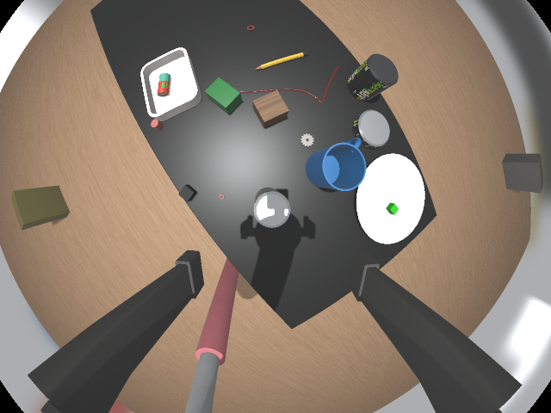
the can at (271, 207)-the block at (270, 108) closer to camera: the can
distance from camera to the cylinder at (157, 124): 0.35 metres
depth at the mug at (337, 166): 0.42 metres
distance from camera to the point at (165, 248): 1.29 metres
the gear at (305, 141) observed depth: 0.40 metres
